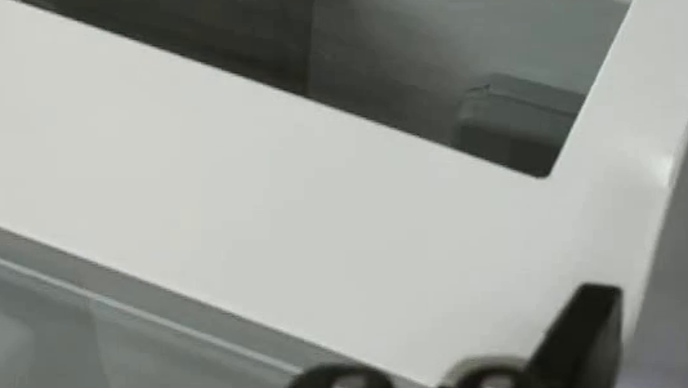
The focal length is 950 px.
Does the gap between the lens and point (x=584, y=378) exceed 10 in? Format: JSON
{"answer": false}

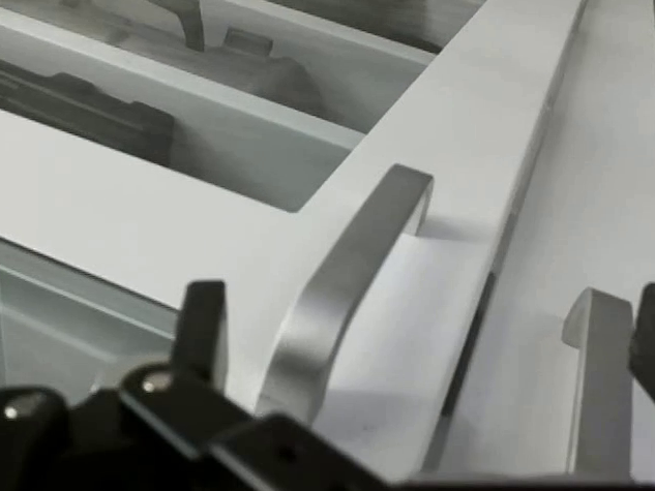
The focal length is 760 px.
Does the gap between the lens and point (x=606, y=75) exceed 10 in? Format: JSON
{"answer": true}

